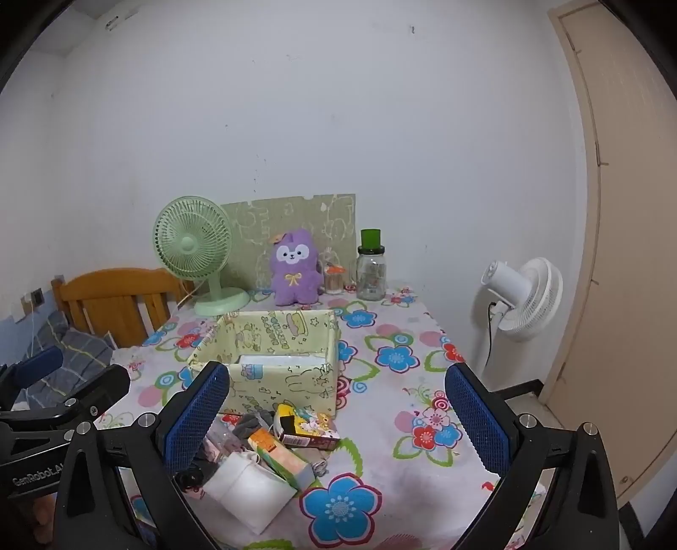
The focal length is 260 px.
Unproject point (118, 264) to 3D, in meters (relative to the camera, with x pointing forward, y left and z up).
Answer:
(0.752, 0.852, 0.101)

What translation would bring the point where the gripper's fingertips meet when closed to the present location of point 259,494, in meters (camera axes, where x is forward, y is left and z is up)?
(0.065, 0.079, -0.169)

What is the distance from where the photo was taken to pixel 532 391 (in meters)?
1.094

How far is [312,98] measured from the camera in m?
0.620

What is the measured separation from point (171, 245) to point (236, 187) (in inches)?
11.16

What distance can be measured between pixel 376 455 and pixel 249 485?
151 millimetres

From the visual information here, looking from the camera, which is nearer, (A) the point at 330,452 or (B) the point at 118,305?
(A) the point at 330,452

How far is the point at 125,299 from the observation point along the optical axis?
2.551 ft

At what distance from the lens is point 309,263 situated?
0.698 meters

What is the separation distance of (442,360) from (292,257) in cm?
45.9

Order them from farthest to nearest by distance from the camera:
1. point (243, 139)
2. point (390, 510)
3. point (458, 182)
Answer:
point (458, 182) > point (243, 139) > point (390, 510)

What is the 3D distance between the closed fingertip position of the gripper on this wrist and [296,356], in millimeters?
337

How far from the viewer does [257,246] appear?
0.775 m

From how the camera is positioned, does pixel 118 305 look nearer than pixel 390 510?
No

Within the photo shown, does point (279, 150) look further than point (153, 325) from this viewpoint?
No

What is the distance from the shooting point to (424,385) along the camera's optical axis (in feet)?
1.229

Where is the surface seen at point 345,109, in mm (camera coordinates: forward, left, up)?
(637, -25, 534)

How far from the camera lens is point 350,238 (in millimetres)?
779

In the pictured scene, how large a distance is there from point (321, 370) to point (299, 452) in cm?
10.2

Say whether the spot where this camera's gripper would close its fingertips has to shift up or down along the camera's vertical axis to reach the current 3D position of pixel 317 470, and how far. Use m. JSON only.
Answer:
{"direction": "down", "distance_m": 0.165}

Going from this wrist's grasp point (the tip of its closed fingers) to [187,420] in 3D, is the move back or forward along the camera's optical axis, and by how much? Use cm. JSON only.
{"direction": "back", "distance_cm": 6.2}

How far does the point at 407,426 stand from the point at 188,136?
3.077ft

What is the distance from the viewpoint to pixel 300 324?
1.407ft

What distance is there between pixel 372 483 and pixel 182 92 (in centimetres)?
108.6

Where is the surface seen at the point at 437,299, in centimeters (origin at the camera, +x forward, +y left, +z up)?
(85.6, -34.9, -3.3)

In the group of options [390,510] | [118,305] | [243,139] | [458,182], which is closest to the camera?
[390,510]

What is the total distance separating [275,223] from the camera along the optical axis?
2.471 ft
